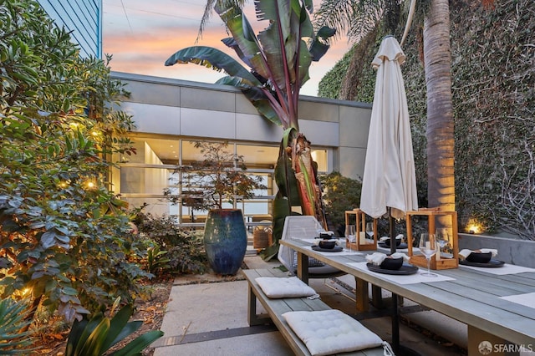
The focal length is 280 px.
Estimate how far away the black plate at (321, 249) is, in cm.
282.3
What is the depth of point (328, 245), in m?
2.85
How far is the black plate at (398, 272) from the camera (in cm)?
189.6
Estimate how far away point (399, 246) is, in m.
3.08
